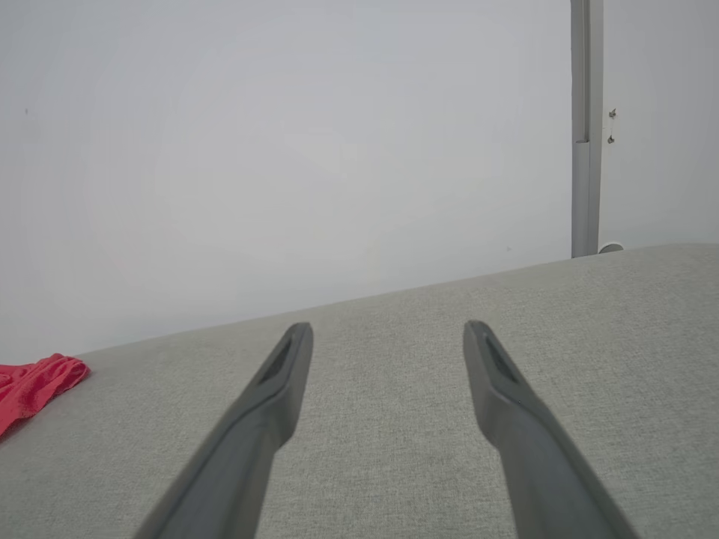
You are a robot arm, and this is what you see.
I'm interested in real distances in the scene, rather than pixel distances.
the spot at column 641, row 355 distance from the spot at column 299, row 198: 0.47m
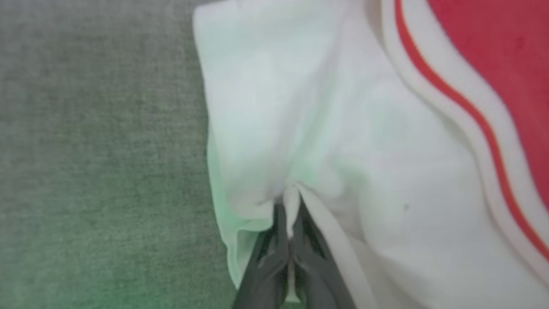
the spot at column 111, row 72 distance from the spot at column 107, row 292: 0.06m
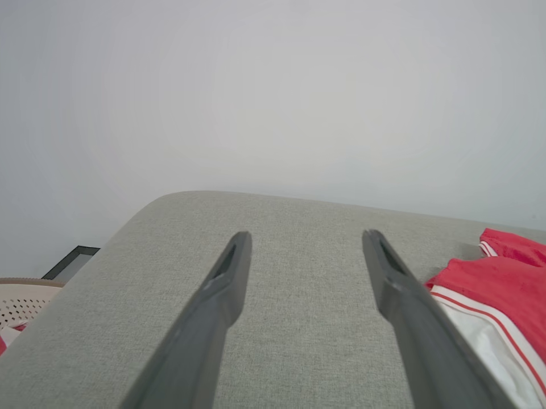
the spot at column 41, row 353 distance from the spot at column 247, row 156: 0.47m
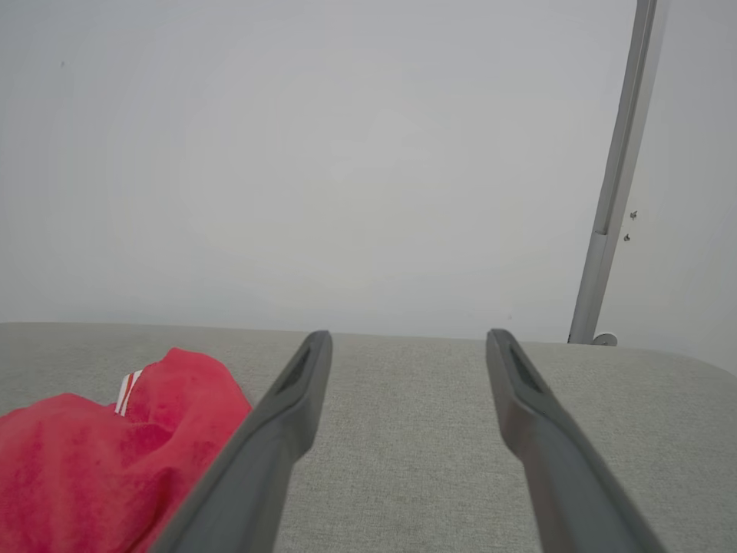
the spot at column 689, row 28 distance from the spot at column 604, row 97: 0.13m
